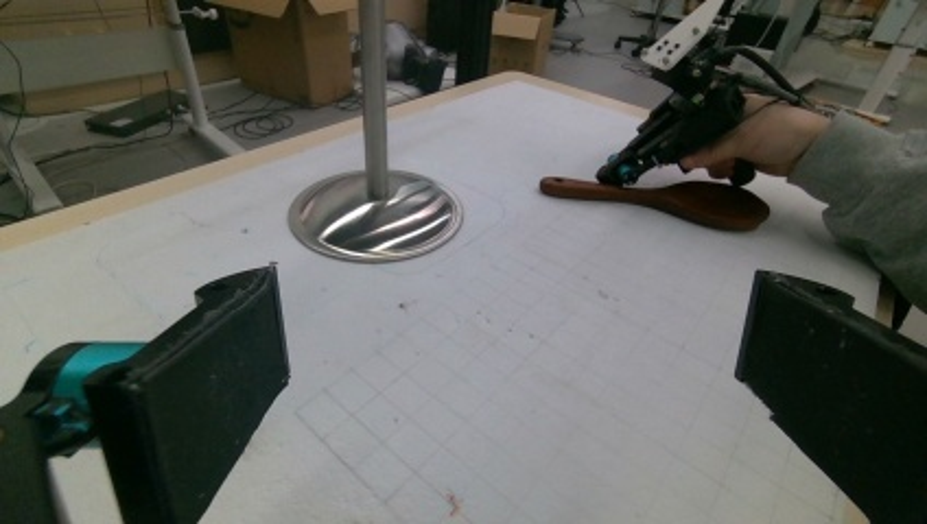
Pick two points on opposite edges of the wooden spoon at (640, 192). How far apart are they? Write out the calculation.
Actual size ≈ 20.9 cm
Edge pixels: (546, 177), (768, 214)
Apparent size = √((768 - 546)² + (214 - 177)²) = 225 px
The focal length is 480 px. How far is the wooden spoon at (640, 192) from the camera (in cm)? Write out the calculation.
Distance = focal length × actual size / apparent size = 480 × 20.9 / 225 = 44.6 cm
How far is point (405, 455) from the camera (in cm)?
23.7
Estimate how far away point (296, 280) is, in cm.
33.6
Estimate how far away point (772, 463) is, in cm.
24.8
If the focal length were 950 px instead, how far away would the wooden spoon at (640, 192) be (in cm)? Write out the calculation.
Distance = focal length × actual size / apparent size = 950 × 20.9 / 225 = 88.2 cm
